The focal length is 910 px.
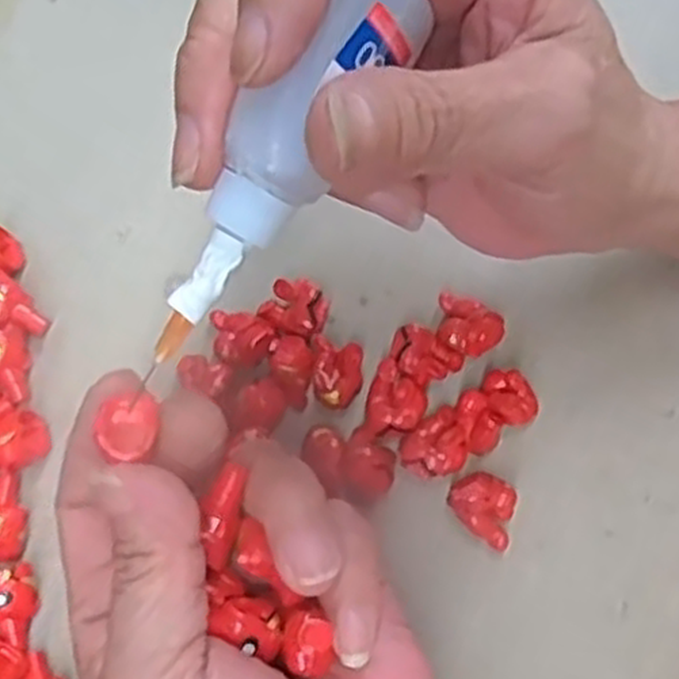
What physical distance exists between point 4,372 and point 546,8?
205 mm

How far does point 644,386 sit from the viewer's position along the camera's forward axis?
0.970 ft

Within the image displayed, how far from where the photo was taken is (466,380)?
11.49 inches

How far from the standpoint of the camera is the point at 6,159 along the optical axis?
0.328 meters

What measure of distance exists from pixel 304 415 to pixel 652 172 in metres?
0.138

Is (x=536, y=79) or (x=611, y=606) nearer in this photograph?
(x=536, y=79)

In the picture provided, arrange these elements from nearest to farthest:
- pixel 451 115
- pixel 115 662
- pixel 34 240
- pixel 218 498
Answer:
pixel 451 115
pixel 115 662
pixel 218 498
pixel 34 240

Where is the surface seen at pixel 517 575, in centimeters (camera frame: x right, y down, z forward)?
(5.6, 7.4, 28.2)

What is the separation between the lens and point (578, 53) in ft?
0.594

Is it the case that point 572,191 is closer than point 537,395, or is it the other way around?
point 572,191

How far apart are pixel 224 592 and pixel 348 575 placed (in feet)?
0.109

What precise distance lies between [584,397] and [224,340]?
119 millimetres

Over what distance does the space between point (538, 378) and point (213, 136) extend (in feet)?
0.506

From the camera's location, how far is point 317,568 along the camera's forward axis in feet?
0.694

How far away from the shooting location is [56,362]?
12.01 inches

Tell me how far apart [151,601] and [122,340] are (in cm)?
11.8

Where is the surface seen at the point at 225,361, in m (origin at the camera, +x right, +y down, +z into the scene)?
(-0.036, 0.007, 0.292)

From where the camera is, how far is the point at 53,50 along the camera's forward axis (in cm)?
34.1

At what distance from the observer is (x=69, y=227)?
31.7 centimetres

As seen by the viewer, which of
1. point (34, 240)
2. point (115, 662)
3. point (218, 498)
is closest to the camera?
point (115, 662)

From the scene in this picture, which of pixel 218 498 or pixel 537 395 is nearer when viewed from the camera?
pixel 218 498

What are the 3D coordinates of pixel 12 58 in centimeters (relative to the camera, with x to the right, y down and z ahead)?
(-12.2, -10.5, 34.3)

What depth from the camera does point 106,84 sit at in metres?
0.330
